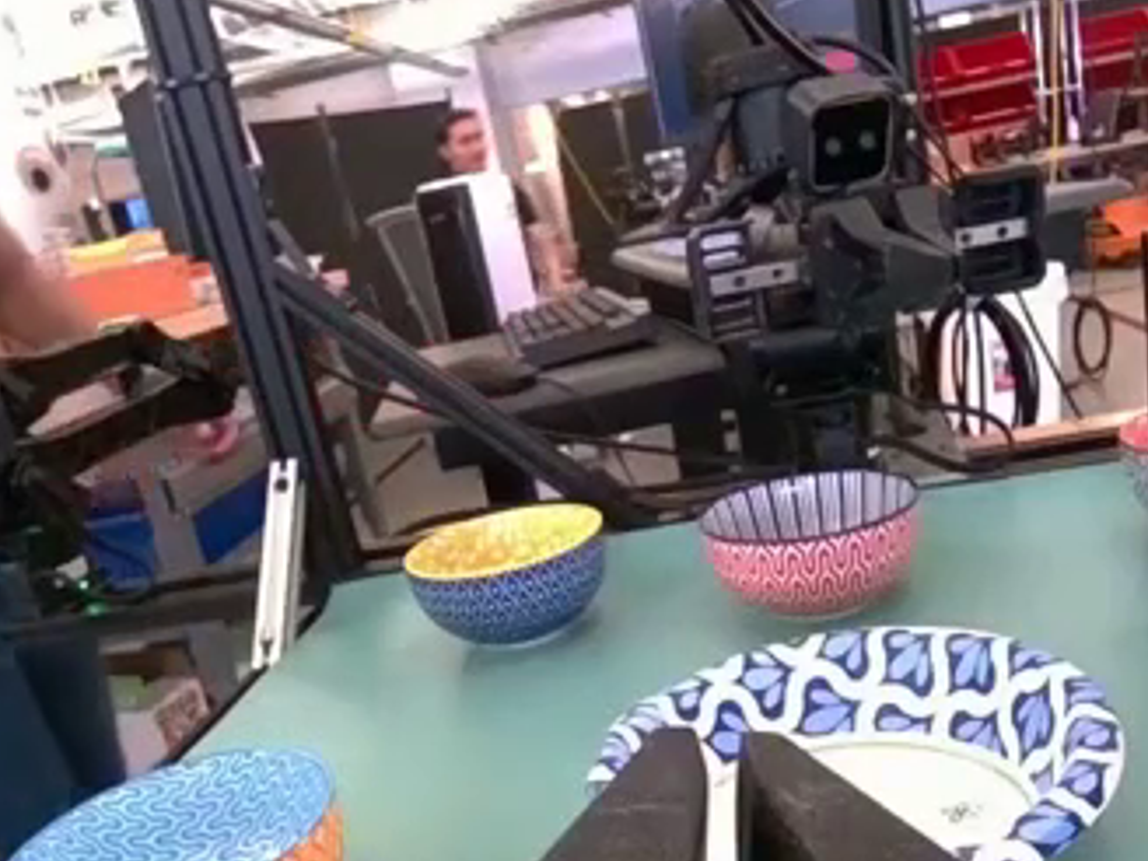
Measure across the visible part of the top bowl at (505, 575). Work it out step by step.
Real size ≈ 10.6 cm
Edges: (411, 582), (603, 568)
Apparent size = √((603 − 411)² + (582 − 568)²) = 193 px
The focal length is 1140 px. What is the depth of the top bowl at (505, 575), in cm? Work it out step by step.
Depth = focal length × real size / apparent size = 1140 × 10.6 / 193 = 62.6 cm
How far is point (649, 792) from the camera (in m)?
0.089
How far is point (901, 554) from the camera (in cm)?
57.3
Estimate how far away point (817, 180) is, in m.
0.566
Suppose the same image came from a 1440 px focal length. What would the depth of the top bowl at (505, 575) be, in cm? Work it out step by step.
Depth = focal length × real size / apparent size = 1440 × 10.6 / 193 = 79.1 cm
